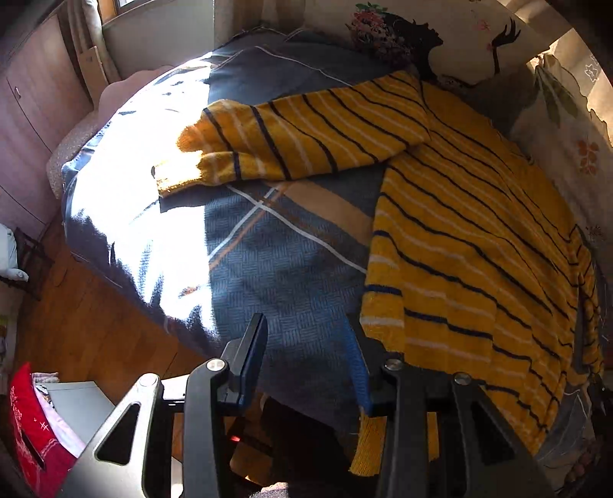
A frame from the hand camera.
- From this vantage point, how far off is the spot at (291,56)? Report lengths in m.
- 0.278 m.
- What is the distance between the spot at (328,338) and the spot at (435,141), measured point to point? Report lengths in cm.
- 26.0 cm.
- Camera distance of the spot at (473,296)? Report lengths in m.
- 0.157 m.
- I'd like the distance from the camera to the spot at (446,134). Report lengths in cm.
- 24.5 cm.
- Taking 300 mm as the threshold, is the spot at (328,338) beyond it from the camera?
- No.
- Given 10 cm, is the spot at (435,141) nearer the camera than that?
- No.
